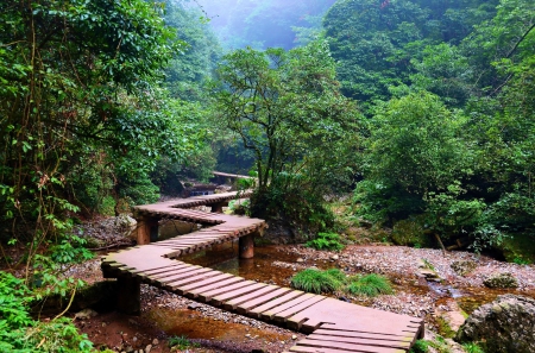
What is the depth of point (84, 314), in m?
5.094
